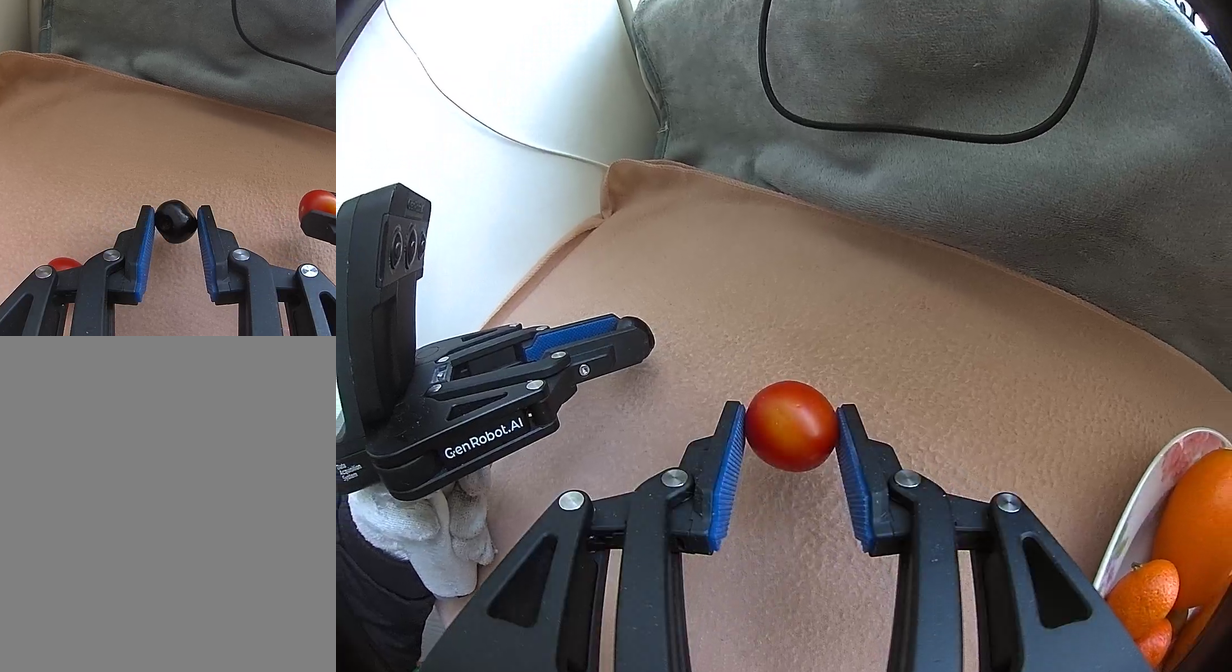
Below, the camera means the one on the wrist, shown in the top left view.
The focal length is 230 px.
The dark cherry located at [175, 221]: how wide? Reply in plain English.

My estimate is 2.1cm.

